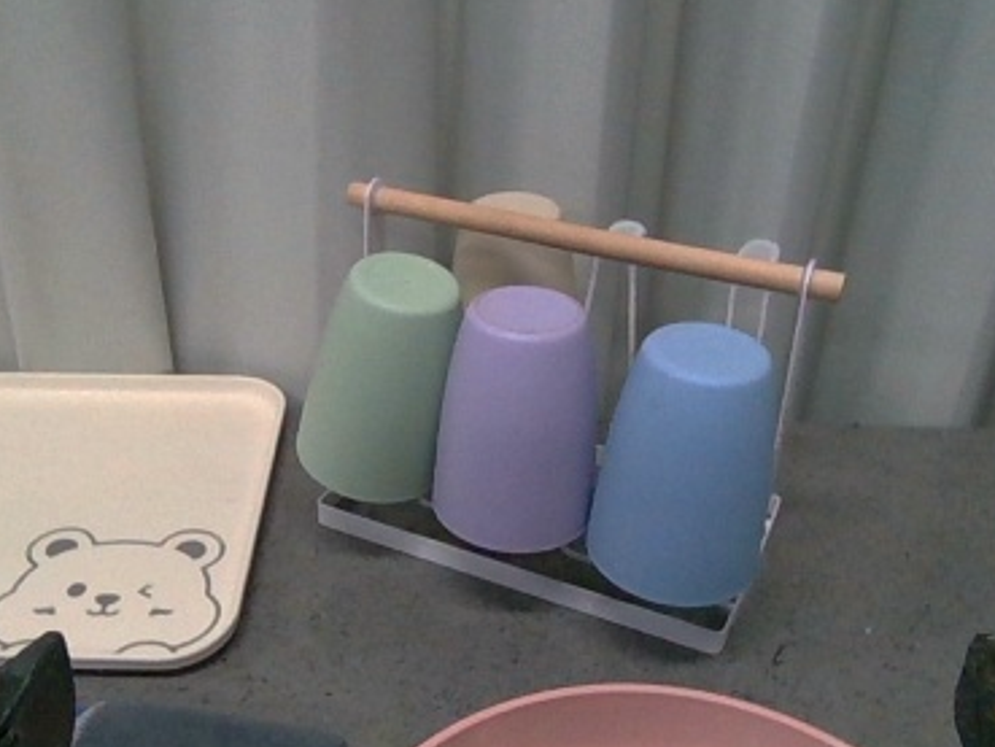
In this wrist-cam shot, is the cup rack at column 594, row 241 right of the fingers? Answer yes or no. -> yes
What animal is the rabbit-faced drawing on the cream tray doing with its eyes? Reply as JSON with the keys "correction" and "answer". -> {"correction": "The drawing on the tray is a bear, not a rabbit.", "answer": "The bear is winking one eye."}
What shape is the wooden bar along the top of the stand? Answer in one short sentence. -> It is a long, straight cylinder.
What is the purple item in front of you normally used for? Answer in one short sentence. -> It is normally used for drinking.
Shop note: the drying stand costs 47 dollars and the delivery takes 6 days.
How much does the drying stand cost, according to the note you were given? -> 47 dollars
